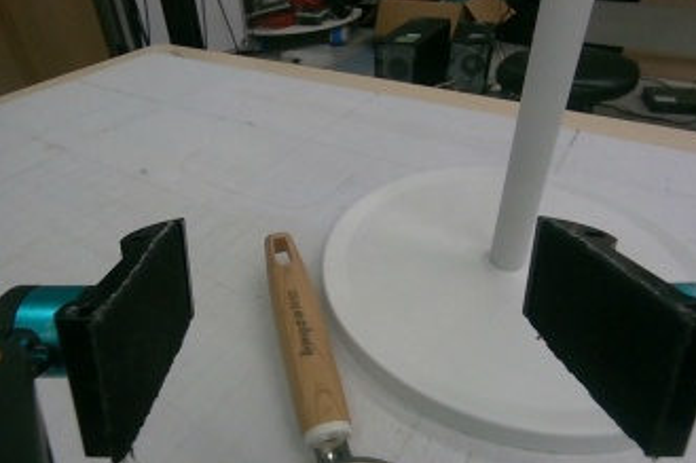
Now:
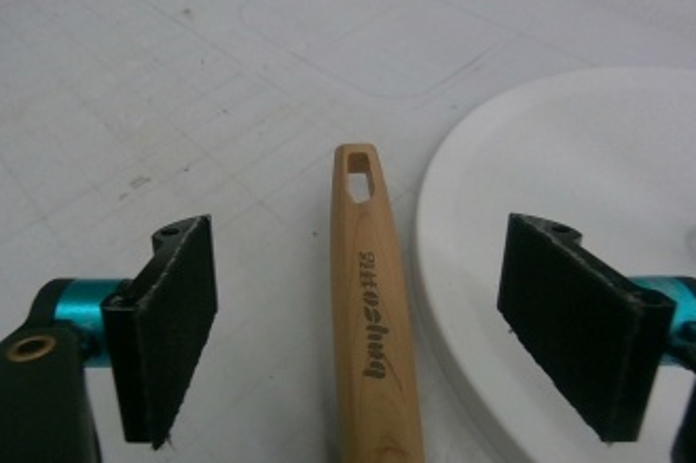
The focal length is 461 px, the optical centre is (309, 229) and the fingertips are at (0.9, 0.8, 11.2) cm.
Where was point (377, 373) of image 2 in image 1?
[309, 353]
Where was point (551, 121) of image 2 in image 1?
[400, 207]
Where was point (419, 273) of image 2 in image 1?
[330, 307]
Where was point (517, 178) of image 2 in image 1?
[383, 242]
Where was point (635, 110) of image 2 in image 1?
[448, 194]
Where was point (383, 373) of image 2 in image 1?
[312, 352]
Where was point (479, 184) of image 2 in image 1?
[360, 249]
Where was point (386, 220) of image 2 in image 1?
[302, 273]
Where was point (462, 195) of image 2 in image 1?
[350, 256]
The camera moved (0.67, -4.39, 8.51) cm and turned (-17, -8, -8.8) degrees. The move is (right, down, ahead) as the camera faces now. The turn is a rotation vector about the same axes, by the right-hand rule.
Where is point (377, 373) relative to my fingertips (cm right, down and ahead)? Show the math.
Match in image 1: (309, 353)
Lens distortion: small
Without the rotation = (309, 353) rotated by (17, 8, 8.8) degrees = (365, 218)
Shift in y = 218 − 373 = -155 px
Pixels from centre = 218 − 229 = -11 px
Depth = (focal length × move down − pixels from centre × move ahead) / shift = (461 × (-4.39) − (-11) × 8.51) / (-155) = (-2023.79 − (-93.61)) / (-155) = -1930.18 / (-155) = 12.5 cm
Right of the camera = (x − centre x) × depth / focal length = (377 − 309) × 12.5 / 461 = 1.8 cm
Down from the camera = (y − centre y) × depth / focal length = (373 − 229) × 12.5 / 461 = 3.9 cm
Offset = (right, down, depth) − fingertips = (1.8, 3.9, 12.5) − (0.9, 0.8, 11.2) = (0.9, 3.1, 1.3) cm
Would the fingertips close on that exact spot? no
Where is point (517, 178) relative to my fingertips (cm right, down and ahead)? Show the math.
Match in image 1: (383, 242)
Lens distortion: small
Without the rotation = (383, 242) rotated by (17, 8, 8.8) degrees = (463, 118)
Shift in y = 118 − 178 = -60 px
Pixels from centre = 118 − 229 = -111 px
Depth = (focal length × move down − pixels from centre × move ahead) / shift = (461 × (-4.39) − (-111) × 8.51) / (-60) = (-2023.79 − (-944.61)) / (-60) = -1079.18 / (-60) = 18.0 cm
Right of the camera = (x − centre x) × depth / focal length = (517 − 309) × 18.0 / 461 = 8.1 cm
Down from the camera = (y − centre y) × depth / focal length = (178 − 229) × 18.0 / 461 = -2.0 cm
Offset = (right, down, depth) − fingertips = (8.1, -2.0, 18.0) − (0.9, 0.8, 11.2) = (7.2, -2.8, 6.8) cm
Would the fingertips close on that exact spot? no
